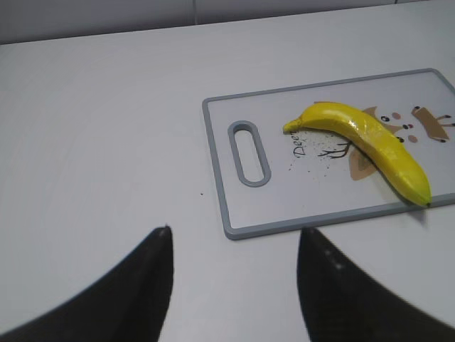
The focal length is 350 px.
Euclidean distance to the cutting board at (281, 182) from fingertips = 299 mm
claw tip to the banana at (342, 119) distance = 355 mm
